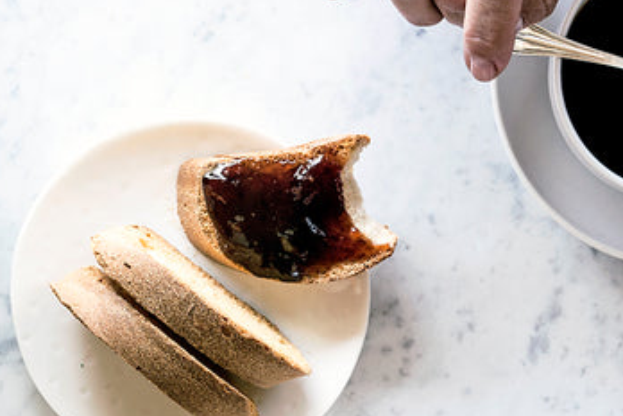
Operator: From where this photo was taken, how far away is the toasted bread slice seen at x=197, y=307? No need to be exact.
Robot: The toasted bread slice seen at x=197, y=307 appears at a camera distance of 587 mm.
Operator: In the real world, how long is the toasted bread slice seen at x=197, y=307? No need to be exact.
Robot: Lengthwise, the toasted bread slice seen at x=197, y=307 comes in at around 87 mm.
